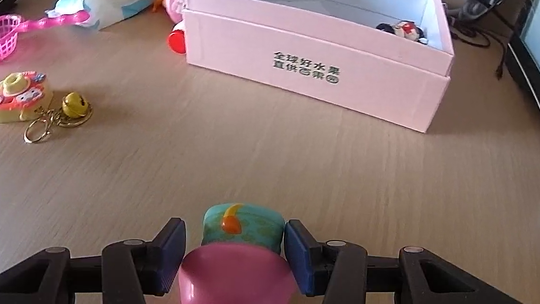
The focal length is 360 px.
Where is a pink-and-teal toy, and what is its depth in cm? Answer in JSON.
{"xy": [236, 271], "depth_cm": 11.2}
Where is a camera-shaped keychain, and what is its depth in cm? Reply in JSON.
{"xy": [18, 100], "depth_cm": 23.1}
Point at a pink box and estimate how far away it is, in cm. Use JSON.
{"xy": [319, 36], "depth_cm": 22.5}
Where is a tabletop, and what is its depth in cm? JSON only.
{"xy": [276, 154], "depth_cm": 22.3}
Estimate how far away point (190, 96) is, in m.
0.262
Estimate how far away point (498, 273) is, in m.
0.158
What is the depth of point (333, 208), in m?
0.194
